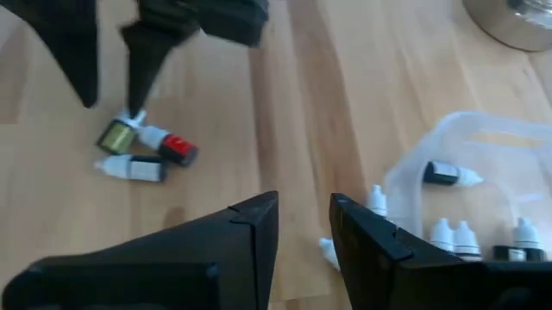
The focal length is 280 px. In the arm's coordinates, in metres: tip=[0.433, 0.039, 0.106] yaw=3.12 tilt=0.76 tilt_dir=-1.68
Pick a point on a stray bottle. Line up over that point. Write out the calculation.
Stray bottle: pixel (117, 137)
Where the gripper would land: (284, 237)
Offset right in the picture ≈ -0.122 m
Offset up in the picture ≈ 0.064 m
Picture right, in the arm's axes = (cos(yaw), sin(yaw)) = (cos(3.12), sin(3.12)) = (-1.000, 0.022)
Picture up, in the arm's axes = (-sin(yaw), cos(yaw)) = (-0.022, -1.000)
Move = offset right × picture right + offset up × picture up = -0.122 × (-1.000, 0.022) + 0.064 × (-0.022, -1.000) = (0.121, -0.067) m
New position = tip + move = (0.433, 0.039) + (0.121, -0.067) = (0.554, -0.028) m
Distance to move = √(0.121² + (-0.067)²) = 0.138 m
Lined up before moving (within 0.02 m)? 0.138 ≥ 0.02, so no
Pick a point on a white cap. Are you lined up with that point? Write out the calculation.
White cap: pixel (528, 240)
Where the gripper would land: (284, 237)
Offset right in the picture ≈ 0.196 m
Offset up in the picture ≈ -0.001 m
Picture right, in the arm's axes = (cos(yaw), sin(yaw)) = (cos(3.12), sin(3.12)) = (-1.000, 0.022)
Picture up, in the arm's axes = (-sin(yaw), cos(yaw)) = (-0.022, -1.000)
Move = offset right × picture right + offset up × picture up = 0.196 × (-1.000, 0.022) + (-0.001) × (-0.022, -1.000) = (-0.196, 0.005) m
New position = tip + move = (0.433, 0.039) + (-0.196, 0.005) = (0.237, 0.044) m
Distance to move = √((-0.196)² + 0.005²) = 0.196 m
Lined up (within 0.02 m)? 0.196 ≥ 0.02, so no
